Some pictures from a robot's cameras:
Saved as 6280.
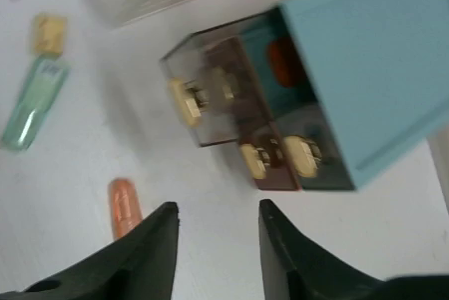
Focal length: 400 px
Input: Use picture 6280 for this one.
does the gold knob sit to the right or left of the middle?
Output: Right
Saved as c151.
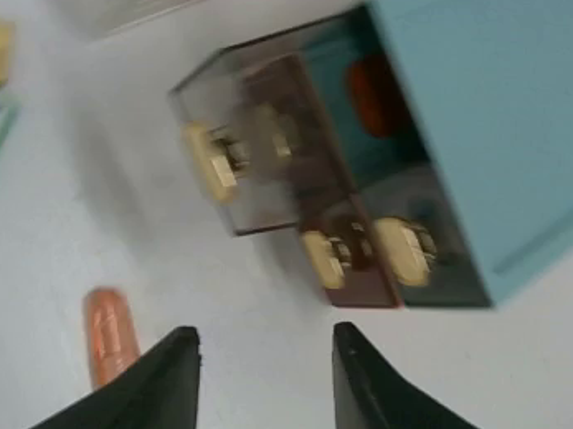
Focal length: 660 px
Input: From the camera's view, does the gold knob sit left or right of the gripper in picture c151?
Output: Right
